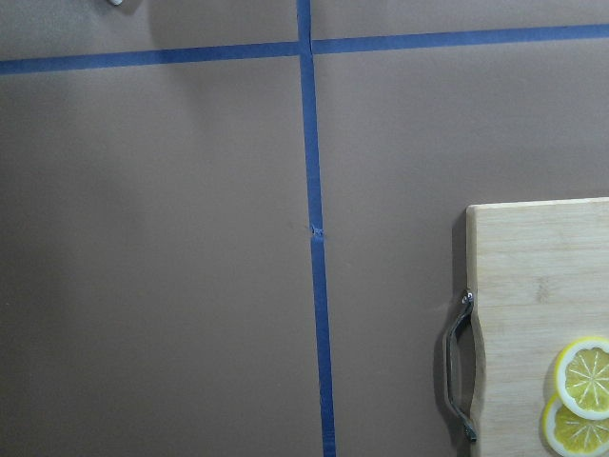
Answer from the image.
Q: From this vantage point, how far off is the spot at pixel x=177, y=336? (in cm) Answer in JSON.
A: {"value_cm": 34.0}
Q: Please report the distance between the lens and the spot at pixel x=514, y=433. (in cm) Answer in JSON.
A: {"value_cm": 33.2}
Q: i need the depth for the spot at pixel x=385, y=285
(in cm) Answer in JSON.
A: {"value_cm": 33.7}
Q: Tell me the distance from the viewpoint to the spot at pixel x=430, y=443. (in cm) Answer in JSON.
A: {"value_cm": 34.7}
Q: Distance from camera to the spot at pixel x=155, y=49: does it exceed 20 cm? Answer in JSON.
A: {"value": true}
